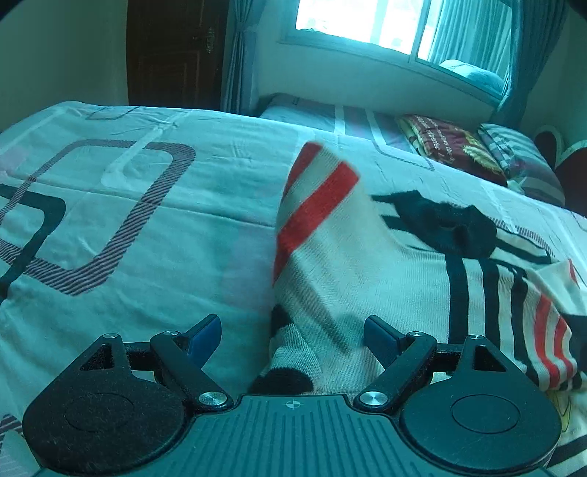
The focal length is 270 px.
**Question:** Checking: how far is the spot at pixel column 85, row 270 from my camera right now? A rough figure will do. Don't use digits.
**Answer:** Eighteen centimetres

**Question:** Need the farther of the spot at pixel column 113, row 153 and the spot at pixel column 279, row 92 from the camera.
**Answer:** The spot at pixel column 279, row 92

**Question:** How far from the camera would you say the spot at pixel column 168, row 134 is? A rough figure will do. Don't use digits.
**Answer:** Thirty-six centimetres

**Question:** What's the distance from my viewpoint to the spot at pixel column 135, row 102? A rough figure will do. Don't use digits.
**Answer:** One hundred fifty-seven centimetres

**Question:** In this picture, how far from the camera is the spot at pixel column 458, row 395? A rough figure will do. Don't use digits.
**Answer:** Six centimetres

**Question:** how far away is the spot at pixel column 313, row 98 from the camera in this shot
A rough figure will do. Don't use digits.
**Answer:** One hundred fifty-four centimetres

